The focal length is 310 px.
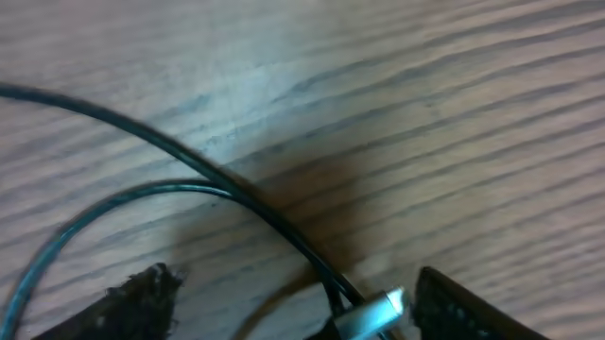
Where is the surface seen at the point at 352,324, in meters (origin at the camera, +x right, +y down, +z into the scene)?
(0.018, 0.054, 0.105)

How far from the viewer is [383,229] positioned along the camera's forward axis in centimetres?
12.5

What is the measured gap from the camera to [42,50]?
0.113 meters

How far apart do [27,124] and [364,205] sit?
0.132 m

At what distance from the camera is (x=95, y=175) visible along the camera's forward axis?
0.116 metres

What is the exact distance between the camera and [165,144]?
0.116 m

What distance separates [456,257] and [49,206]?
0.534 ft

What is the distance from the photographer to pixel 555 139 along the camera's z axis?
0.129 m

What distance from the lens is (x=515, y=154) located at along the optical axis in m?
0.128

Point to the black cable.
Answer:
(237, 193)

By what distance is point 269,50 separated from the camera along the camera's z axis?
11.9 centimetres

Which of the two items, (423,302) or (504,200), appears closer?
(423,302)

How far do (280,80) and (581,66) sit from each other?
128mm

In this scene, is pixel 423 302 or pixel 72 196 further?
pixel 72 196

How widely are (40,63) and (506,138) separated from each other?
0.609 ft

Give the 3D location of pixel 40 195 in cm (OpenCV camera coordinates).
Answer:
(-9.8, 1.0, 11.5)

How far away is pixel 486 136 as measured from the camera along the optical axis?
0.416 ft
